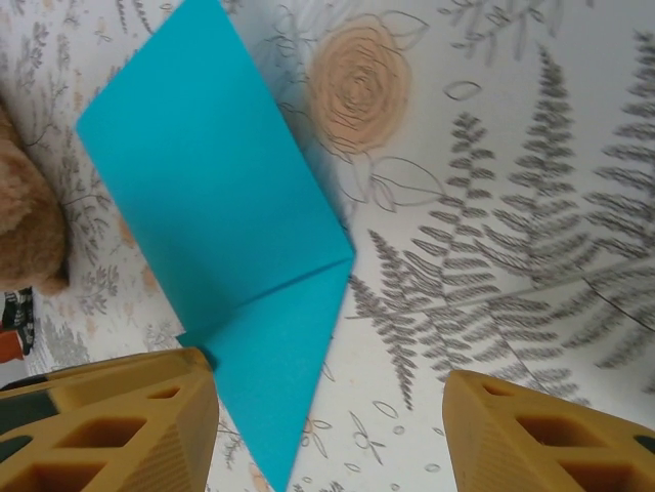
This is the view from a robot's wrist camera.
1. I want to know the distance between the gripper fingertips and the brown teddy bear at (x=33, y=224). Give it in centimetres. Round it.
30 centimetres
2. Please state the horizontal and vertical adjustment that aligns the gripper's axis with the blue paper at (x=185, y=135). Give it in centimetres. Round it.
6 centimetres left, then 4 centimetres up
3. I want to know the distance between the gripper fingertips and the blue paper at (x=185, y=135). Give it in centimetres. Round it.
11 centimetres
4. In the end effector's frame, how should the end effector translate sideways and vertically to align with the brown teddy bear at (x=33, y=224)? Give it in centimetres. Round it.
22 centimetres left, then 5 centimetres down
